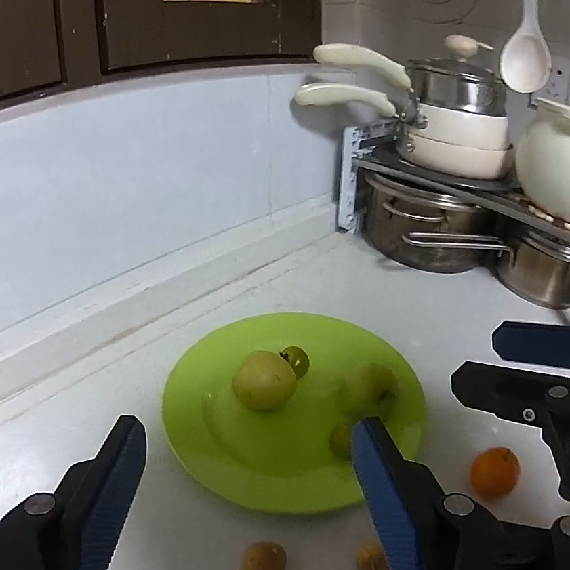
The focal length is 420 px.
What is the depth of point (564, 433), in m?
0.09
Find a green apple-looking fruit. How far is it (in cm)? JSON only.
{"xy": [369, 390], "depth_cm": 30.9}
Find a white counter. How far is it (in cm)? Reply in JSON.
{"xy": [16, 467], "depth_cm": 30.3}
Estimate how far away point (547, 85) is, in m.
0.43
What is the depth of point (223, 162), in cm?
45.2
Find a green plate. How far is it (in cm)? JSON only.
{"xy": [246, 467], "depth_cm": 29.8}
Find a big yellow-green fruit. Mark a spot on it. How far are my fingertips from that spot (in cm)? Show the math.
Where the fingertips would meet: pixel (248, 425), depth ≈ 13.1 cm
Big yellow-green fruit: pixel (264, 381), depth ≈ 32.2 cm
Ahead = object depth - fingertip depth = 32.2 - 13.1 = 19.1 cm
Right of the fingertips ≈ 1.3 cm
Down from the fingertips ≈ 1.6 cm
Straight-line distance = √(ahead² + right² + down²) = √(19.1² + 1.3² + 1.6²) = 19.2 cm
